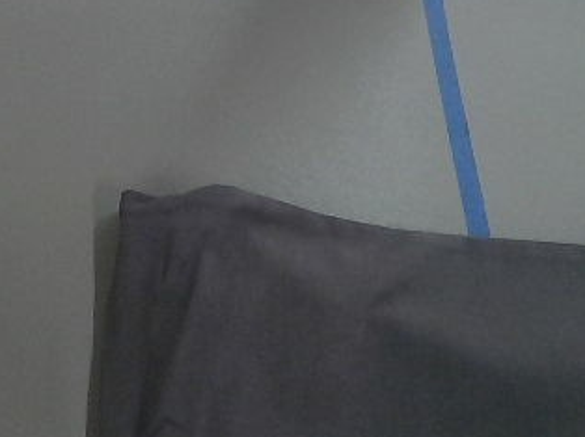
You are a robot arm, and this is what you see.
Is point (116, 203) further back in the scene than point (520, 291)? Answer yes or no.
no
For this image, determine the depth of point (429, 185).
about 35.3 cm
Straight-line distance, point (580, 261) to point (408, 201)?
about 7.5 cm
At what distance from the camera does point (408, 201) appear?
about 34.5 cm
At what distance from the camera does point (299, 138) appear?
about 33.9 cm
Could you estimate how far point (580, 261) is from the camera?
about 36.3 cm
